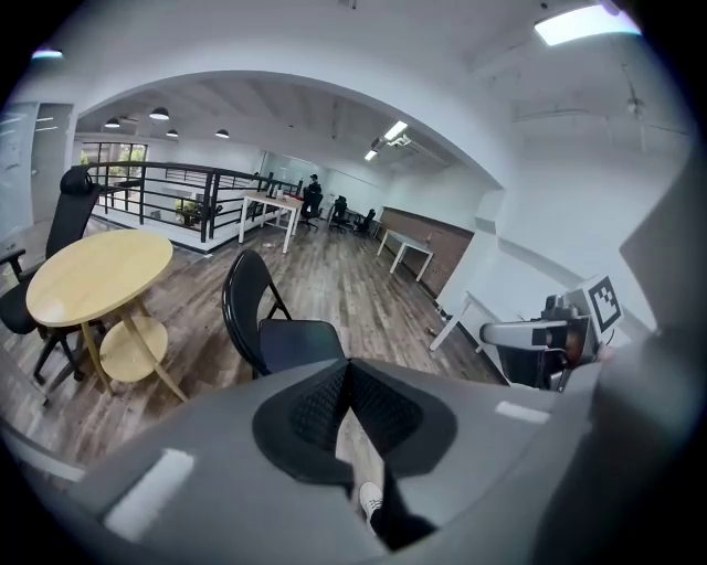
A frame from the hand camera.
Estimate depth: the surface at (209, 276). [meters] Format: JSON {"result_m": 1.39}
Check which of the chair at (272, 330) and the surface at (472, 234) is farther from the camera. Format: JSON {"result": "surface at (472, 234)"}
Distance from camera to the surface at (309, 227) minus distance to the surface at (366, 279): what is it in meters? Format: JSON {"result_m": 1.94}
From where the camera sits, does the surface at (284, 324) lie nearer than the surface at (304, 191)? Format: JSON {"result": true}
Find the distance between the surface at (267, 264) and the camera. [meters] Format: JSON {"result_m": 2.03}
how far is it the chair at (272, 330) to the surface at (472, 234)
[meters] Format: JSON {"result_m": 3.27}
